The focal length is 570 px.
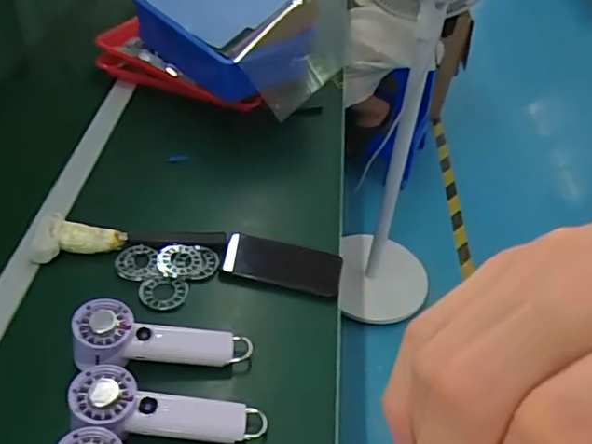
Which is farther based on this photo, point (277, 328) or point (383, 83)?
point (383, 83)

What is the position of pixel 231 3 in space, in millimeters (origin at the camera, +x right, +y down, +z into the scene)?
(-120, -406, 1046)

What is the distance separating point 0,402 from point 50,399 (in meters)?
0.065

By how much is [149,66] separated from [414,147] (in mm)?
1577

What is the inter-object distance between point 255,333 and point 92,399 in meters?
0.203

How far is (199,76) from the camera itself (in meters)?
1.042

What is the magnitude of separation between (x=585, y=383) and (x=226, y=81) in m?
0.994

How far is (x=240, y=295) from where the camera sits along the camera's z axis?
0.728 meters

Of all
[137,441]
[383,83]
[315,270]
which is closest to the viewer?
[137,441]

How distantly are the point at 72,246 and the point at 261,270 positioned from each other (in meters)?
0.248

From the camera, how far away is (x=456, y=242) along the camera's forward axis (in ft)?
6.866

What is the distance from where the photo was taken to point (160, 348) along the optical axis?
61.9 cm

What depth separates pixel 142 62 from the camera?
1.006m

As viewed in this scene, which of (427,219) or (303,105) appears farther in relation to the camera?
(427,219)

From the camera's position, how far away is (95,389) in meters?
0.546

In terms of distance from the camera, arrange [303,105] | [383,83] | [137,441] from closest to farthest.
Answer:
1. [137,441]
2. [303,105]
3. [383,83]

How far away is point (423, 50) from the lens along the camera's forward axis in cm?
130.6

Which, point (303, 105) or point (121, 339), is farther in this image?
point (303, 105)

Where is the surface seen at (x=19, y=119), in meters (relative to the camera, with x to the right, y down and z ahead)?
(-0.842, -0.311, 1.687)

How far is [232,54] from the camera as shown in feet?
2.823

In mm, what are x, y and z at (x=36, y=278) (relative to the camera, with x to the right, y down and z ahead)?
(-336, 73, 721)

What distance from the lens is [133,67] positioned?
1.011 meters

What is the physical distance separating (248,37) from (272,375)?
0.513 metres
